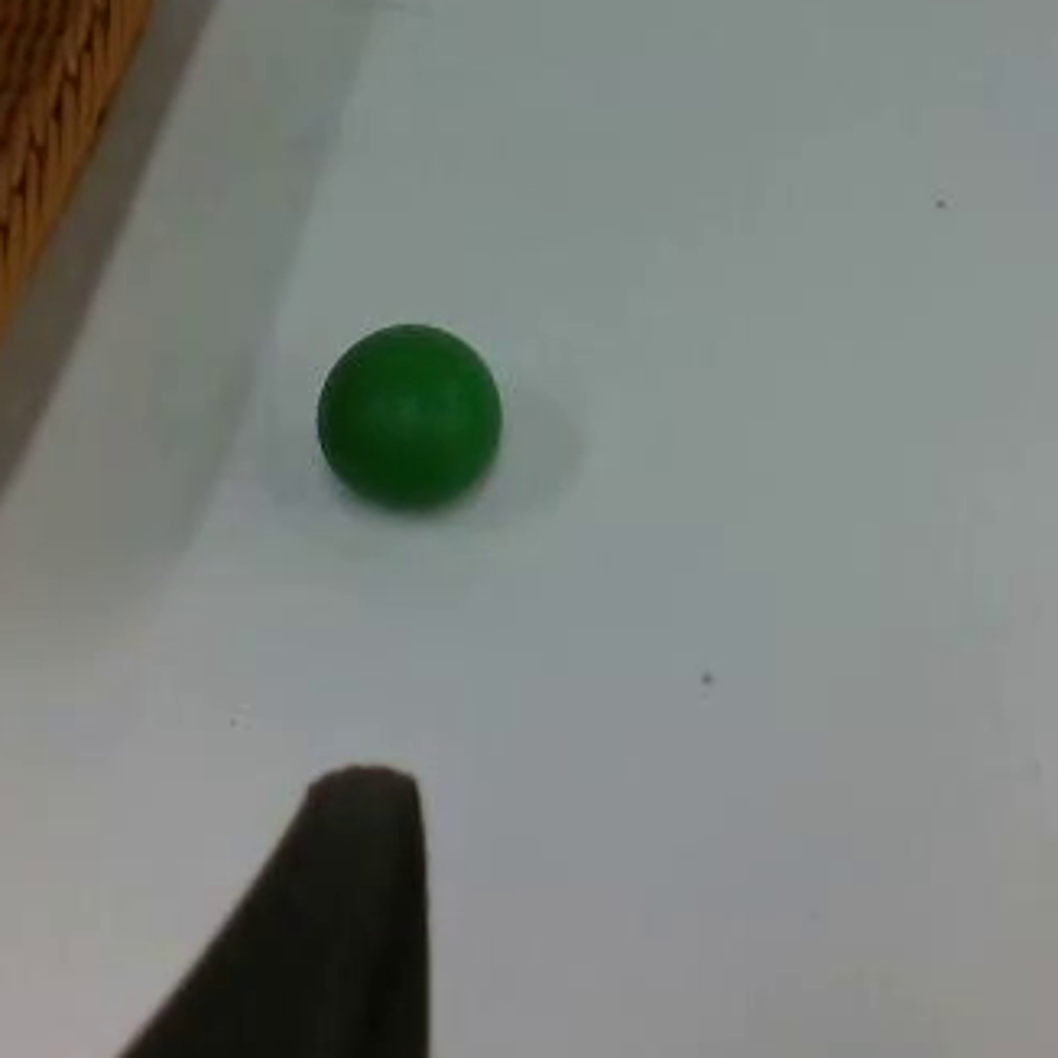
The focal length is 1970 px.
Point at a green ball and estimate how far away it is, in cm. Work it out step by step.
Pixel: (410, 404)
Opposite edges: (319, 417), (501, 417)
Size in the image = 501 - 319 = 182 px
True size ≈ 4.3 cm
Distance from the camera = focal length * true size / size in the image = 1970 * 4.3 / 182 = 46.5 cm
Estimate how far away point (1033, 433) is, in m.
0.497
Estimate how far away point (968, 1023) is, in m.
0.396
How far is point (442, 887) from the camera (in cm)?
41.4
